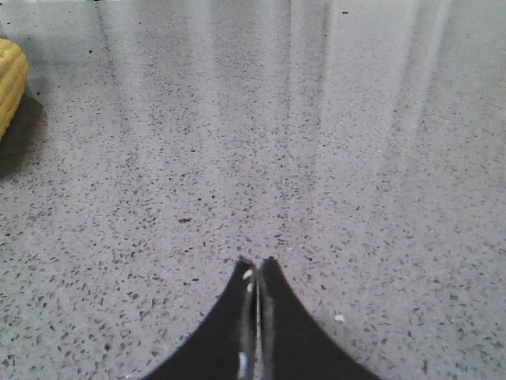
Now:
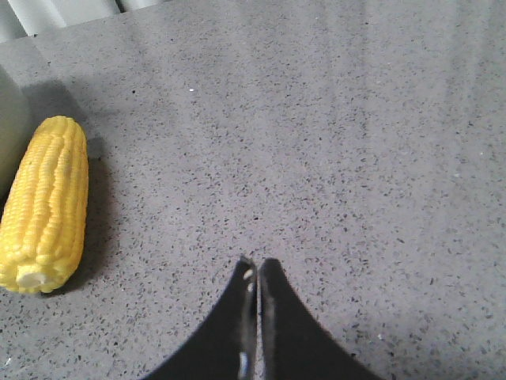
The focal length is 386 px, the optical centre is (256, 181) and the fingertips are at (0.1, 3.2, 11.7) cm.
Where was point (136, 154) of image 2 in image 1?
[78, 95]
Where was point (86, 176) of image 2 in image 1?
[19, 93]
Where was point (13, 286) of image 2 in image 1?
out of view
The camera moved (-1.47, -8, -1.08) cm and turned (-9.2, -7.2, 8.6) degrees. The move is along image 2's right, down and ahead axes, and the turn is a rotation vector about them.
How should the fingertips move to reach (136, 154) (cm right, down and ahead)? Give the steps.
Match in image 1: (78, 95)
Lens distortion: small
With the camera's turn undone = (78, 95) rotated by (9.2, 7.2, -8.6) degrees = (112, 58)
Disparity in y = 58 − 154 = -96 px
Pixels from centre = 58 − 181 = -123 px
Depth = (focal length × move down − pixels from centre × move ahead) / disparity = (386 × (-8) − (-123) × (-1.08)) / (-96) = (-3088 − 132.84) / (-96) = -3220.84 / (-96) = 33.6 cm
Right of the camera = (x − centre x) × depth / focal length = (136 − 256) × 33.6 / 386 = -10.4 cm
Down from the camera = (y − centre y) × depth / focal length = (154 − 181) × 33.6 / 386 = -2.4 cm
Offset = (right, down, depth) − fingertips = (-10.4, -2.4, 33.6) − (0.1, 3.2, 11.7) = (-10.5, -5.6, 21.9) cm
Would closing now pinch that exact spot? no
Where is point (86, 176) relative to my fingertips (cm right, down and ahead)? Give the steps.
Match in image 1: (19, 93)
Lens distortion: small
With the camera's turn undone = (19, 93) rotated by (9.2, 7.2, -8.6) degrees = (59, 66)
Disparity in y = 66 − 176 = -110 px
Pixels from centre = 66 − 181 = -115 px
Depth = (focal length × move down − pixels from centre × move ahead) / disparity = (386 × (-8) − (-115) × (-1.08)) / (-110) = (-3088 − 124.2) / (-110) = -3212.2 / (-110) = 29.2 cm
Right of the camera ≈ -12.7 cm
Down from the camera ≈ -0.4 cm
Offset = (right, down, depth) − fingertips = (-12.7, -0.4, 29.2) − (0.1, 3.2, 11.7) = (-12.8, -3.6, 17.5) cm
Would closing now pinch that exact spot? no
